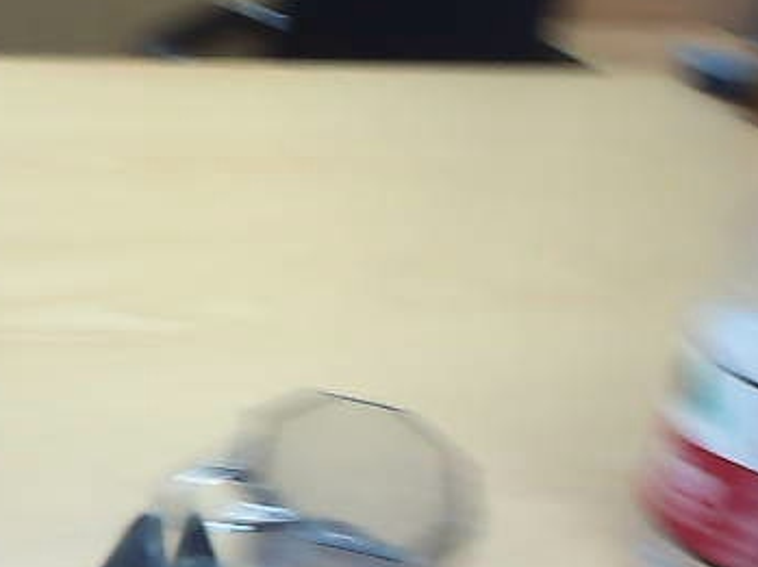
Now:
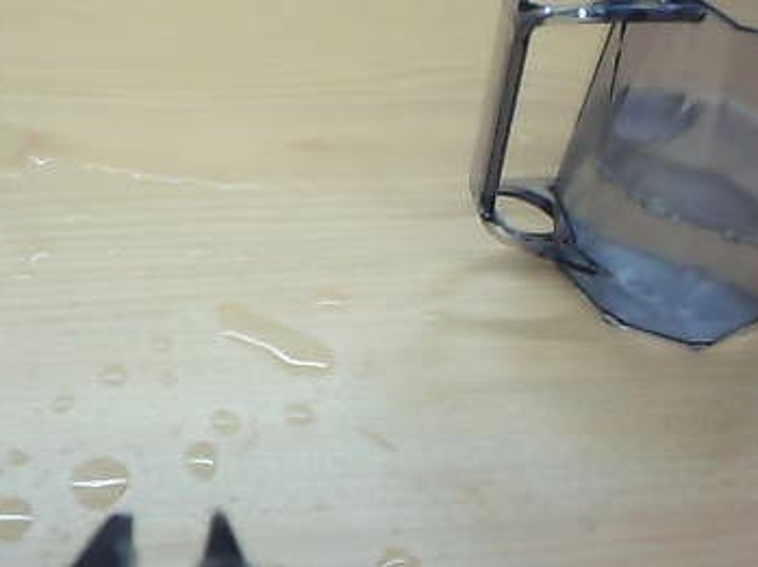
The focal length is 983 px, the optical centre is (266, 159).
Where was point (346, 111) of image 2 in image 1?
[70, 535]
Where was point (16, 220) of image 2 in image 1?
out of view
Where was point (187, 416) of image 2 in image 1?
out of view
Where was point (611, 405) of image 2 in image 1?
out of view
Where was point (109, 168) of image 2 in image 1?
out of view
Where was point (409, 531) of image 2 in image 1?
out of view
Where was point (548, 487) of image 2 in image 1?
out of view
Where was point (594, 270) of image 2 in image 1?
out of view
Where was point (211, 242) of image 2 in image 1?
out of view
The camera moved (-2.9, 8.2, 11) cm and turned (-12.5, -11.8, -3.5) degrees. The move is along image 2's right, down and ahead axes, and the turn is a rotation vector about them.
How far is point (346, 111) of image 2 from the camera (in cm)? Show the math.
Match in image 1: (70, 535)
Lens distortion: small
Without the rotation = (70, 535) rotated by (12.5, 11.8, 3.5) degrees = (266, 294)
Disparity in y = 294 − 111 = 183 px
Pixels from centre = 294 − 159 = 135 px
Depth = (focal length × move down − pixels from centre × move ahead) ÷ disparity = (983 × 8.2 − 135 × 11) ÷ 183 = (8060.6 − 1485) ÷ 183 = 6575.6 ÷ 183 = 35.9 cm
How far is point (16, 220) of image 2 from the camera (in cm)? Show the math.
Match in image 1: out of view, so can't triangulate
Depth ≈ 30.4 cm
